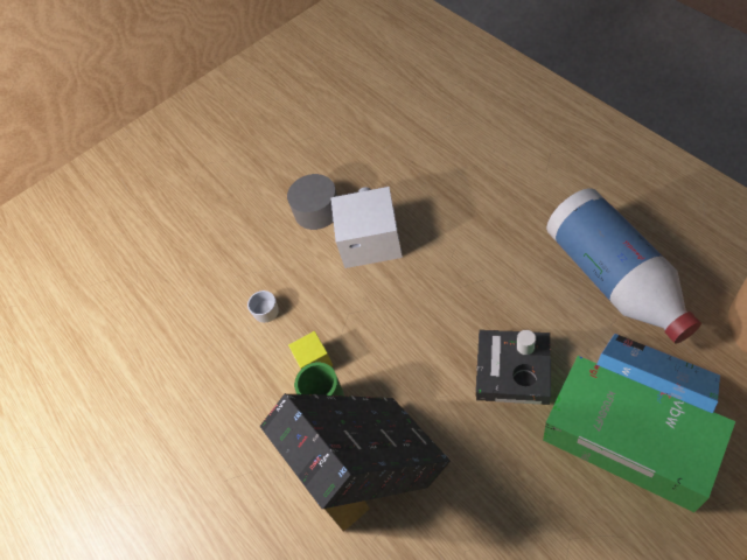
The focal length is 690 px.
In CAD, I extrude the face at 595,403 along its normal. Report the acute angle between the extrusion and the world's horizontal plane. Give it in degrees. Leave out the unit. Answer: 90
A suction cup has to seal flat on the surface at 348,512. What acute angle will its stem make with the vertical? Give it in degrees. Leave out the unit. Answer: 90
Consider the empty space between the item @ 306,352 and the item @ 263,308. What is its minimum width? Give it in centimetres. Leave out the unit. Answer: 5.3
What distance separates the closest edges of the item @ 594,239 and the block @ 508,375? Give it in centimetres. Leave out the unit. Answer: 6.7
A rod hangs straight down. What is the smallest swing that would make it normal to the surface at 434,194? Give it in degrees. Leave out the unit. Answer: 0
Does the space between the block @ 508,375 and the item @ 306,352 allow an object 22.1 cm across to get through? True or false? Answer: false
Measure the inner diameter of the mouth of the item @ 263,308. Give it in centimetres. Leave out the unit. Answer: 2.8
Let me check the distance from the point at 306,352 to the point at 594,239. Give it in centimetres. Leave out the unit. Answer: 30.4
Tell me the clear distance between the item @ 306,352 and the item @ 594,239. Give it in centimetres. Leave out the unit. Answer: 26.4
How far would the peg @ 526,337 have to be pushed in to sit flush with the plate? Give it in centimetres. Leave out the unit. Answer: 2.0
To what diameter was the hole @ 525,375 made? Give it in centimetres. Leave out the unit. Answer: 2.3
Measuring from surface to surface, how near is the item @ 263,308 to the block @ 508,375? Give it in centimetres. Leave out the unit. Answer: 21.8
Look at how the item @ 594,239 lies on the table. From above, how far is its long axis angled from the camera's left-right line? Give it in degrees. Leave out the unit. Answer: 62
